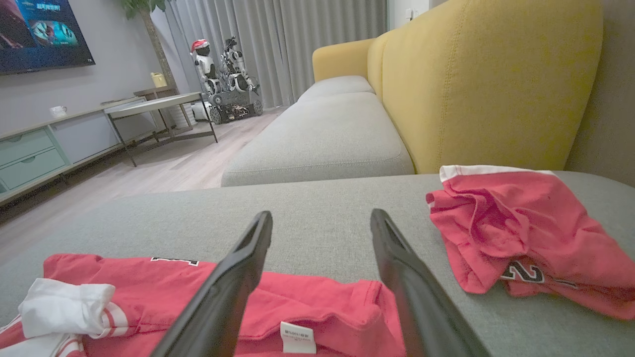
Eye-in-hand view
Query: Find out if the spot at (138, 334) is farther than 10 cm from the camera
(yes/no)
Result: Yes
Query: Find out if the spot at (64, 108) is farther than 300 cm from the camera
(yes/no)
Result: No
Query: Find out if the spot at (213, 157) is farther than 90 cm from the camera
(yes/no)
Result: Yes
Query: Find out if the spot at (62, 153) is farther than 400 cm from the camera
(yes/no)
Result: No
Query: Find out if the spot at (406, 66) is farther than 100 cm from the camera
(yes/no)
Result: No
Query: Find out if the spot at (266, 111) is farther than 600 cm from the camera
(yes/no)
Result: No
